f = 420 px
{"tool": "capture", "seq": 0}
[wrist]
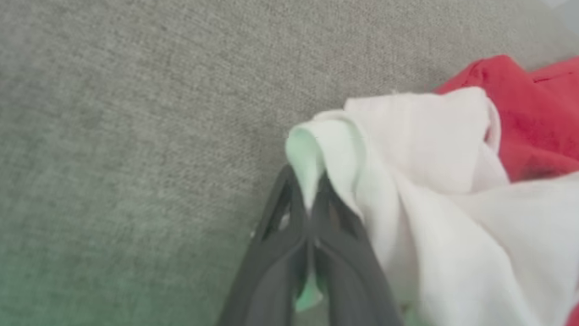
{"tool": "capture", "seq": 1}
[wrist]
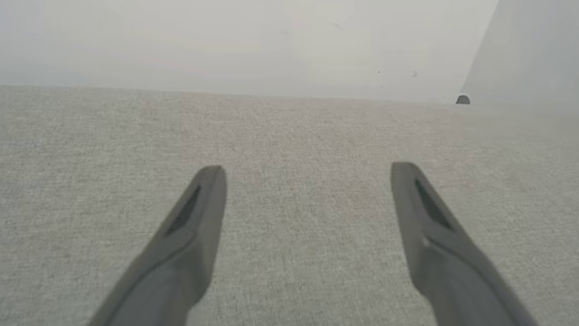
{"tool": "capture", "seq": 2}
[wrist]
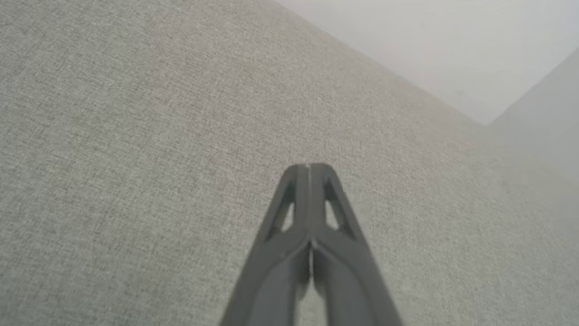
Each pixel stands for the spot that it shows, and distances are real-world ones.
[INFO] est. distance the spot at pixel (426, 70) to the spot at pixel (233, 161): 584 mm
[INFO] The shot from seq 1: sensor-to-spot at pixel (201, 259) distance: 85 mm
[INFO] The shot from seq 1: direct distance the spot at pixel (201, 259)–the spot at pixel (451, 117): 364 mm
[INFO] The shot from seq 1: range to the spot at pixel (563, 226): 277 mm
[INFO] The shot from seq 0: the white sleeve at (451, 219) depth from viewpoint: 79 mm
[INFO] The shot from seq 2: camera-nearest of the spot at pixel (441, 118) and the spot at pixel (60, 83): the spot at pixel (60, 83)
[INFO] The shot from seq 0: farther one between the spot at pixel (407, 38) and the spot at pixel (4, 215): the spot at pixel (407, 38)
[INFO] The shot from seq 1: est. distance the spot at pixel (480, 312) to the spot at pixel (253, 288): 149 mm
